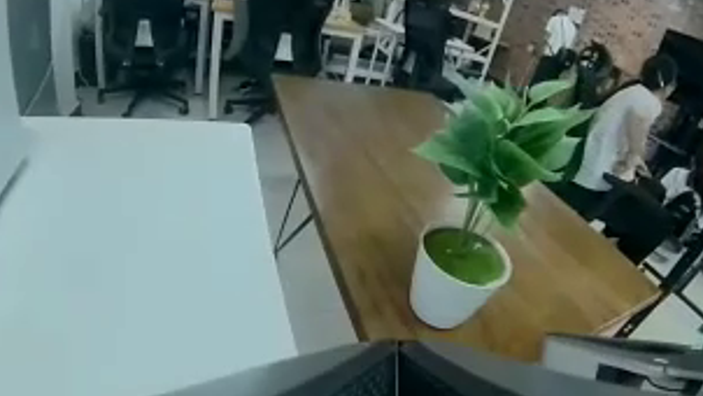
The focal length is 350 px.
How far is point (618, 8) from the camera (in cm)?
398.6
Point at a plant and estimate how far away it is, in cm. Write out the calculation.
Pixel: (503, 140)
Endpoints: (459, 103), (538, 179)
Span in the image = sqrt((538 - 459)^2 + (179 - 103)^2) = 110 px
True span: about 9.5 cm
Distance from the camera = focal length * true span / span in the image = 350 * 9.5 / 110 = 30.2 cm
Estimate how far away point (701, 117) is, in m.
3.018
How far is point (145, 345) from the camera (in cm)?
25.8
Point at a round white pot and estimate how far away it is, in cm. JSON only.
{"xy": [441, 301], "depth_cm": 37.3}
